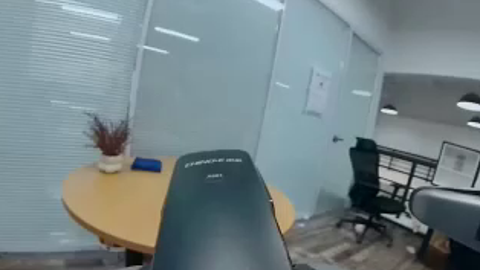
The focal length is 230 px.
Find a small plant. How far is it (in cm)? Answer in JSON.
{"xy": [109, 138], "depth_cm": 91.6}
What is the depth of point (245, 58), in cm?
167.2
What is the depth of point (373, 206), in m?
2.174
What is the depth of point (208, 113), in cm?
164.6
